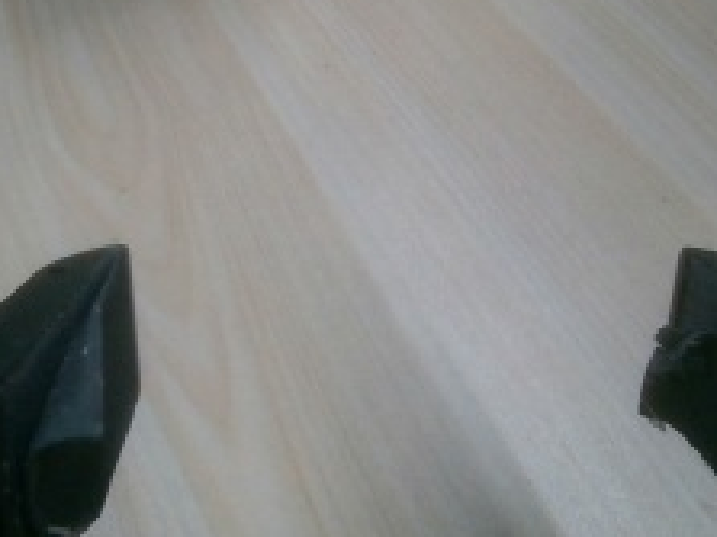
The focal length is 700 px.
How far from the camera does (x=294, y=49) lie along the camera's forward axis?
218 millimetres

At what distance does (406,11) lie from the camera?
0.223 m

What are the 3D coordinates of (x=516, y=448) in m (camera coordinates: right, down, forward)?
(0.033, 0.038, 0.151)

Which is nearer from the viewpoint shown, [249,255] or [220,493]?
[220,493]

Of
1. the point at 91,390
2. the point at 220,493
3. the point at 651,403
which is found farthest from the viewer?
the point at 220,493

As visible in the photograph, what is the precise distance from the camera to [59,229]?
18.8 cm

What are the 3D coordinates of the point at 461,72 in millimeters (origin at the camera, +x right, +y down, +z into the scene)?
(31, -59, 208)

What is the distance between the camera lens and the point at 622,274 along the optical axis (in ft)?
0.558

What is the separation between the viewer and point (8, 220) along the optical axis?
0.625 feet

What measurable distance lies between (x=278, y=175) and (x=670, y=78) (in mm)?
115

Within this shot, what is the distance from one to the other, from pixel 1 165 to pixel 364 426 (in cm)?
13.3

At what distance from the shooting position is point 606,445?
0.150 meters

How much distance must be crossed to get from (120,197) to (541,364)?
0.393 feet

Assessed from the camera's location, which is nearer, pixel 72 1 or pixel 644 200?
pixel 644 200

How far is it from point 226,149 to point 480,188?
7.3cm

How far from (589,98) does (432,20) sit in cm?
5.6

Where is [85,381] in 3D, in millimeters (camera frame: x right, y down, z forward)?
(-31, 13, 78)

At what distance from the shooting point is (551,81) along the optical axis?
0.203 m

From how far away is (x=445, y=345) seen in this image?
16.4 cm

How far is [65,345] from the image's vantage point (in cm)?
7.7

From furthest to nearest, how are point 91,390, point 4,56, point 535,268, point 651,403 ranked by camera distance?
point 4,56, point 535,268, point 651,403, point 91,390

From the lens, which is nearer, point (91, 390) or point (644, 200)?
point (91, 390)
